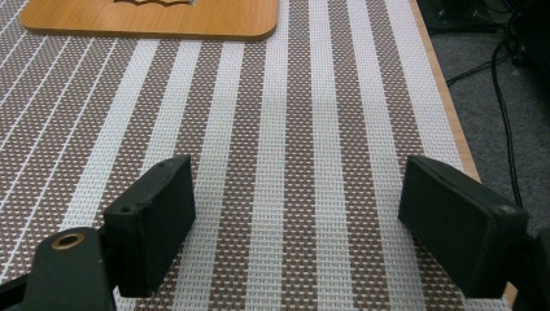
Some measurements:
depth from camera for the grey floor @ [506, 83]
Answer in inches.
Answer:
40 inches
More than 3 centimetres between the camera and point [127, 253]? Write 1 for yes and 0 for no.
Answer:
1
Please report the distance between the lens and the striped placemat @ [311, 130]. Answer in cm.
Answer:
12 centimetres
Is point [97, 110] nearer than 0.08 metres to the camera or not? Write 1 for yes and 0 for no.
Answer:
0
